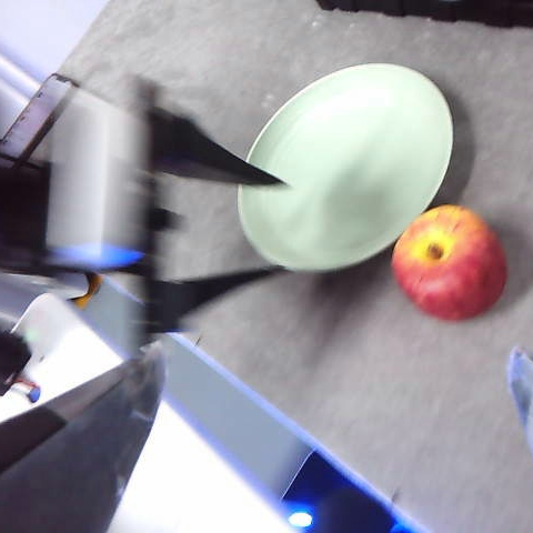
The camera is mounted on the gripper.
**Question:** Do we move right or left to line up with the plate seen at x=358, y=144?
**Answer:** Right

**Question:** To center the gripper on the apple, go left or right?
**Answer:** Right

**Question:** How far forward, along the gripper's axis, is the apple from the tips of the jaws? A rough figure will do. Spell it out.
**Answer:** Seven inches

**Question:** Along the line the hand is pointing, how far ahead of the fingertips does the plate lie? A rough figure will do. Spell it out.
**Answer:** Fourteen inches

